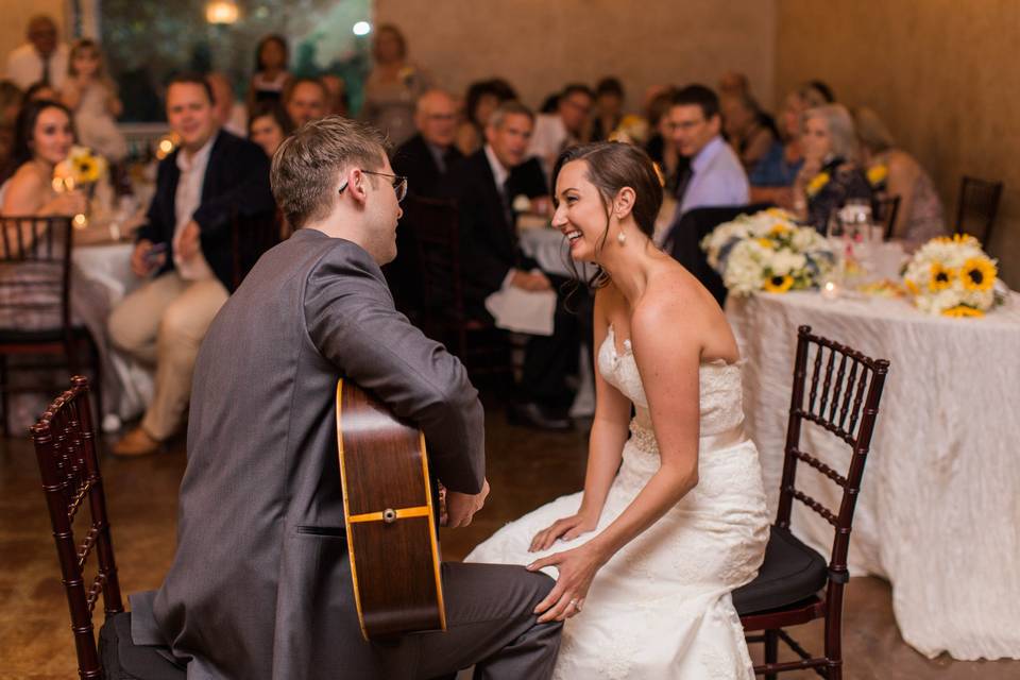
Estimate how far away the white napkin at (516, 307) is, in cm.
513.3
